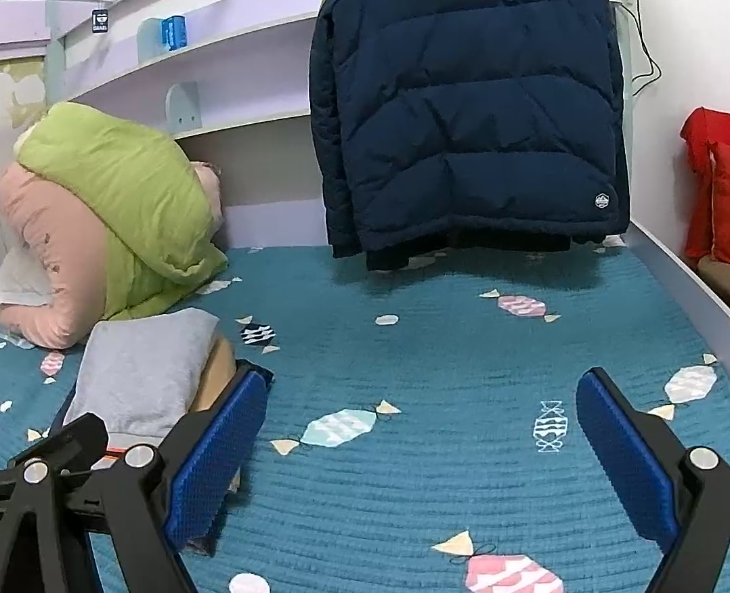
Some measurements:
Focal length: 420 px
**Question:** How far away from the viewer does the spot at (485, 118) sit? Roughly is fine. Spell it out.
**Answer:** sixty-five centimetres

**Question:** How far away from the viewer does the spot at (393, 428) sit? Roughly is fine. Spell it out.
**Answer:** fifty-three centimetres

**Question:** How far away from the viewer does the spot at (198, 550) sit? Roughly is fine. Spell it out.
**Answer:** thirty-seven centimetres

